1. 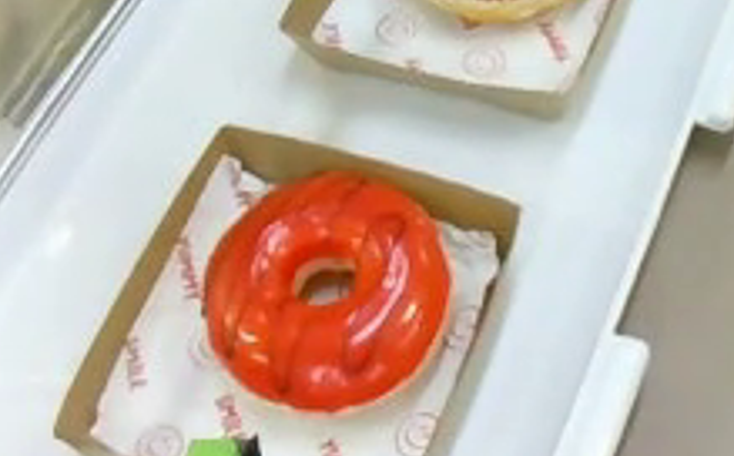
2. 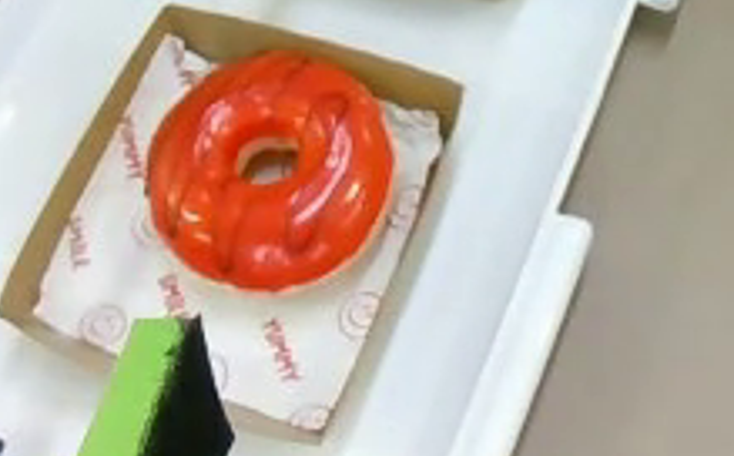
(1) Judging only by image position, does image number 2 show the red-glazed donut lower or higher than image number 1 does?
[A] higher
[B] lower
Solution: [A] higher
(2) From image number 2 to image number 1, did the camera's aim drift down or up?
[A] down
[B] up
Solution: [B] up
